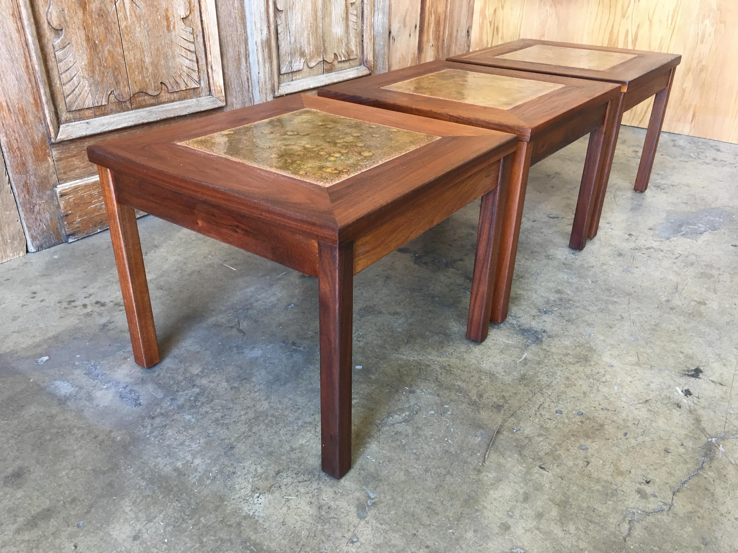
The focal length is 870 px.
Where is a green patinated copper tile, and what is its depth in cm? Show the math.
Position in the image: (312, 144)
Edge pixels: (184, 144), (436, 138)
Apparent span = √((436 − 184)² + (144 − 138)²) = 252 px
Real span ≈ 44.4 cm
Distance = focal length × real span ÷ apparent span = 870 × 44.4 ÷ 252 = 153.3 cm
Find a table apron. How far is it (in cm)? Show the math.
Position in the image: (220, 224)
Edge pixels: (115, 184), (316, 259)
Apparent span = √((316 − 115)² + (259 − 184)²) = 215 px
Real span ≈ 34.7 cm
Distance = focal length × real span ÷ apparent span = 870 × 34.7 ÷ 215 = 140.4 cm
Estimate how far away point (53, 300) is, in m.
1.96
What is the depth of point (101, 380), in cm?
168.2
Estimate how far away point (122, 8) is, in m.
2.18
